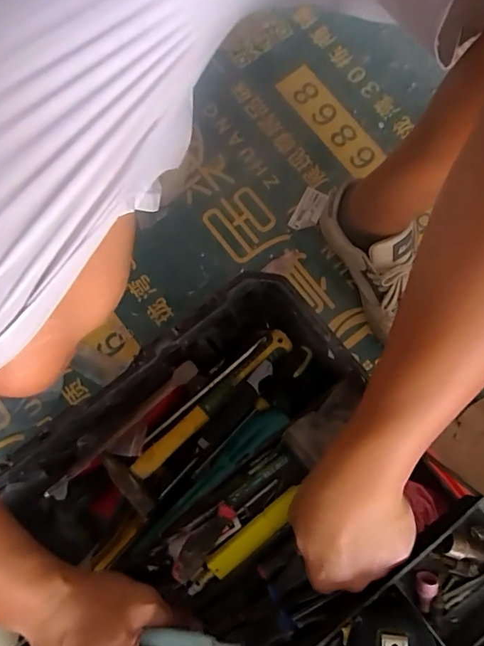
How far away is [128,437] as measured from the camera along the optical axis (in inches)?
20.70

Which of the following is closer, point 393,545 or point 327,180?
point 393,545

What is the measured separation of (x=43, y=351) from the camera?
0.356 meters

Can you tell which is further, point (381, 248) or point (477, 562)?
point (381, 248)

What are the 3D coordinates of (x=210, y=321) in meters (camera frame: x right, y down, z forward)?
(-0.038, -0.001, 0.529)

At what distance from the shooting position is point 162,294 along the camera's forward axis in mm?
670

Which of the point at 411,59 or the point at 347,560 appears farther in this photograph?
the point at 411,59

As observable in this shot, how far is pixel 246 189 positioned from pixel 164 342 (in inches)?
12.23

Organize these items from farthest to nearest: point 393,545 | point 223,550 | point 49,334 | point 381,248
point 381,248 > point 223,550 > point 49,334 > point 393,545

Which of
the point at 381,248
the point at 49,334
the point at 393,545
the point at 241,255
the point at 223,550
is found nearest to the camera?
the point at 393,545

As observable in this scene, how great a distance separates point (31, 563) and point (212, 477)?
0.798 feet

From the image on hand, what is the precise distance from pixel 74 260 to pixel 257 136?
0.476m

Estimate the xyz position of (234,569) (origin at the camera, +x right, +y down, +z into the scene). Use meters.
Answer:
(-0.007, 0.244, 0.410)

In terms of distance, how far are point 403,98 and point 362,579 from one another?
2.376ft

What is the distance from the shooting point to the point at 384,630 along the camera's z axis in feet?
0.973

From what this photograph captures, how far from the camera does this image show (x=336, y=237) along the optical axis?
59.6 cm

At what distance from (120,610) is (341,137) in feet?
2.301

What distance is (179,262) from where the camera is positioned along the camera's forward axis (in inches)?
26.79

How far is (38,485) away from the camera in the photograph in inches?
21.22

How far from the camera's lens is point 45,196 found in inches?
12.86

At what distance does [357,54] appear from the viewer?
0.745 metres

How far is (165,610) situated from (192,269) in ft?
1.511

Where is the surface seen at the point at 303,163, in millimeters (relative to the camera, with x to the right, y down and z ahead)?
(101, -252, 708)
